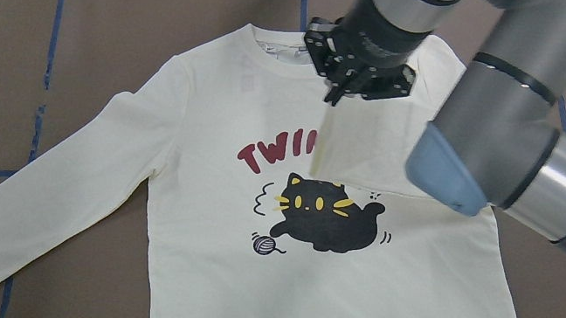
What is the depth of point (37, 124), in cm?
92.8
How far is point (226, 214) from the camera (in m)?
0.87
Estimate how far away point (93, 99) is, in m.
0.94
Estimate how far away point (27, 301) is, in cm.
82.6
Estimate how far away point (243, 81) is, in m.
0.95
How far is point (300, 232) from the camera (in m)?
0.86
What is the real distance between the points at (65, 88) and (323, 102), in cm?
40.0
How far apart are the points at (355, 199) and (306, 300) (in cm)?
16.7
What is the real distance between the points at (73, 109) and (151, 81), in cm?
12.5
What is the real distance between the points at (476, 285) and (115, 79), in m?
0.63
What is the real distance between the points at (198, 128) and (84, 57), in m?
0.23
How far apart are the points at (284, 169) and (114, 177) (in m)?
0.25
